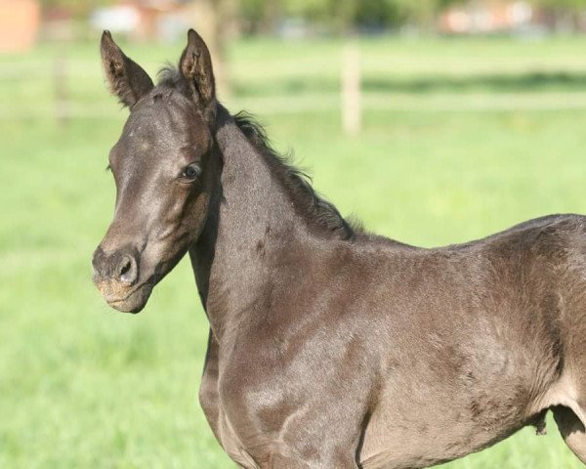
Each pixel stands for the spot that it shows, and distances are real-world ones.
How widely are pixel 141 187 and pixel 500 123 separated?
4380 centimetres

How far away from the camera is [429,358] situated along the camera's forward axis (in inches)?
306

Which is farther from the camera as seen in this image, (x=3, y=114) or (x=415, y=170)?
(x=3, y=114)

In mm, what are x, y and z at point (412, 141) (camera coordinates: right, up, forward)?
(2526, 1969, 45781)

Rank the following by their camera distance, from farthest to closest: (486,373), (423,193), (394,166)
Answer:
(394,166)
(423,193)
(486,373)

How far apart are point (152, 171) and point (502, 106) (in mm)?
42773

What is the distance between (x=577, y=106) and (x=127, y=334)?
30.9 metres

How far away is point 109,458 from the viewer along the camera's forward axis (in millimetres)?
12945

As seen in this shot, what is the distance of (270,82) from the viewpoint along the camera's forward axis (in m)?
69.4

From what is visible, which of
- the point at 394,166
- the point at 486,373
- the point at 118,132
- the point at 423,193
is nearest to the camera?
the point at 486,373

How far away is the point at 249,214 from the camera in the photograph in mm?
8289

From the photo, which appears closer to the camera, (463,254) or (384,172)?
(463,254)

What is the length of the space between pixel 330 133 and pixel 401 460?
136ft

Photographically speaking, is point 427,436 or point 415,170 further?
point 415,170

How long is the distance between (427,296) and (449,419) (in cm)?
49

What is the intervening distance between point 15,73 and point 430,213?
34303 millimetres

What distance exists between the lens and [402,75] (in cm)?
7462

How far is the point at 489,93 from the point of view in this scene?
60375 mm

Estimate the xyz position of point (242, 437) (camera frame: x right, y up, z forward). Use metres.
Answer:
(-0.18, -0.73, 7.77)

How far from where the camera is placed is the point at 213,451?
12477mm

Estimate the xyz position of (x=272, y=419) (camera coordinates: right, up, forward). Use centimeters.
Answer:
(-7, -65, 764)

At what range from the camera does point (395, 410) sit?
305 inches

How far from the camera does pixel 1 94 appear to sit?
63.7 meters
